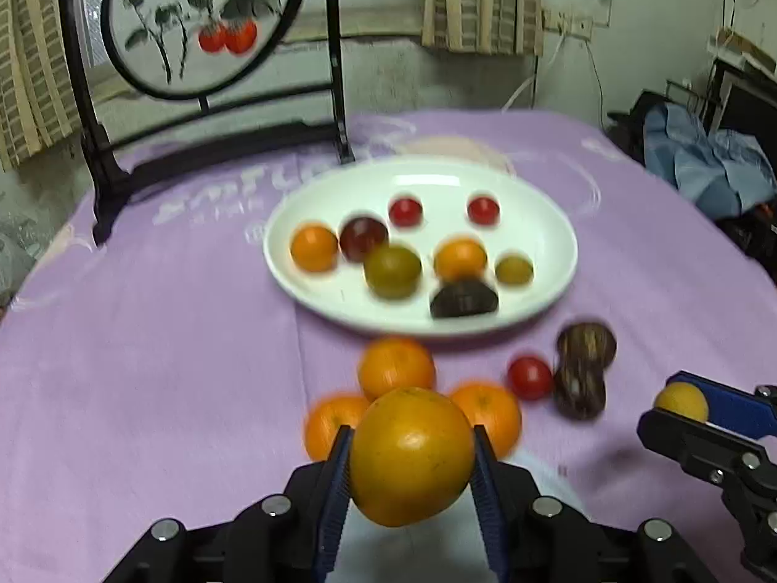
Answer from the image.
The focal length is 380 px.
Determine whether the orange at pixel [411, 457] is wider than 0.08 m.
No

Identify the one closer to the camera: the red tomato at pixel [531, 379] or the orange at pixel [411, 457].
orange

